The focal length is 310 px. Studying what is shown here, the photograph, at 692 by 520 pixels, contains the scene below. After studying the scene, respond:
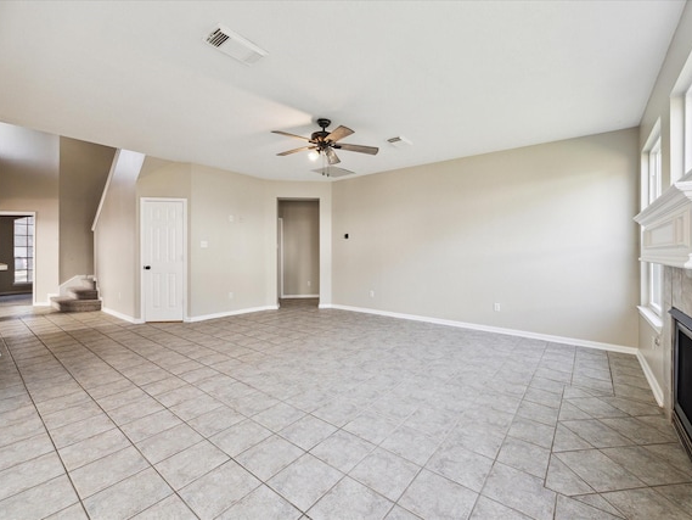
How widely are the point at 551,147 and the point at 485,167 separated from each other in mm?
870

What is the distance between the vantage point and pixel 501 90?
2.89 metres

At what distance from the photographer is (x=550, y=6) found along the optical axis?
1.90 m

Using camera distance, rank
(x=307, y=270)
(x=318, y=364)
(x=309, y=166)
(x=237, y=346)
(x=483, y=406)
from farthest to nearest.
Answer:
(x=307, y=270), (x=309, y=166), (x=237, y=346), (x=318, y=364), (x=483, y=406)

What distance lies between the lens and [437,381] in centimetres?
293

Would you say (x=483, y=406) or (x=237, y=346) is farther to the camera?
(x=237, y=346)

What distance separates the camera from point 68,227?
7640 millimetres

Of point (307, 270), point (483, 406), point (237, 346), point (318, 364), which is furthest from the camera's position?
point (307, 270)

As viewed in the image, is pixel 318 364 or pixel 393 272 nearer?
pixel 318 364

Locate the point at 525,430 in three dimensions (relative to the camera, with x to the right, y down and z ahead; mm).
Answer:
(1254, 1186, 2115)

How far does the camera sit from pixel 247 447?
6.45ft

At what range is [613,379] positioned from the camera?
2.94 metres

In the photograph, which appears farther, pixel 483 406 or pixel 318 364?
pixel 318 364

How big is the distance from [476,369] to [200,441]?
2.60m

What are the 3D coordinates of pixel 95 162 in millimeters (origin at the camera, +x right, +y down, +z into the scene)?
(-5848, -2271, 7471)

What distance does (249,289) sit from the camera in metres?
6.39

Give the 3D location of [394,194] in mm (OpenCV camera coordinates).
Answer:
(929, -1239, 5847)

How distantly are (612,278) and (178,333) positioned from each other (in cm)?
598

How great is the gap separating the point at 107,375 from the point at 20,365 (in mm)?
1183

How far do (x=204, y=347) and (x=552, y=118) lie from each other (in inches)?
197

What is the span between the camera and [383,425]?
7.22 feet

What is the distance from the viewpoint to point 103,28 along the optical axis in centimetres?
219

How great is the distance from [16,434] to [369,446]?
2369 mm
